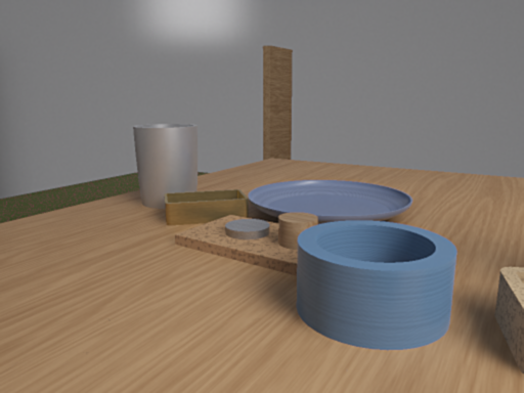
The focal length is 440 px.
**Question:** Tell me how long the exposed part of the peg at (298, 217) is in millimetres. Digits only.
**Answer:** 24

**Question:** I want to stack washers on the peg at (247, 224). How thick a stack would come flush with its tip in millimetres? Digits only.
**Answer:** 8

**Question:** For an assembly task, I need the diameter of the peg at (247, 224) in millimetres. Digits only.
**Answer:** 43

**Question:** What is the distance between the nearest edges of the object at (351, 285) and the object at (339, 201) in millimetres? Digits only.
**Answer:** 110

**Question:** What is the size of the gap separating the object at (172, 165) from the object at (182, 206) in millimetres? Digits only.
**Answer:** 22

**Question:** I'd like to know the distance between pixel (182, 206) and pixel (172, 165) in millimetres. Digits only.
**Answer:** 84

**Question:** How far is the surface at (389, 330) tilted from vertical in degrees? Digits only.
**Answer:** 0

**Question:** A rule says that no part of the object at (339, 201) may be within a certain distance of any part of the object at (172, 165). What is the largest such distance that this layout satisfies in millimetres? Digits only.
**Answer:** 77

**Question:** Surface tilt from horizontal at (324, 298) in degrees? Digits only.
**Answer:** 90

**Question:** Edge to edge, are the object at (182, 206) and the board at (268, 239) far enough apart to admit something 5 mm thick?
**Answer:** Yes

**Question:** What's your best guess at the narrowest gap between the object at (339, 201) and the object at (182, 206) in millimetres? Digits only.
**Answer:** 4

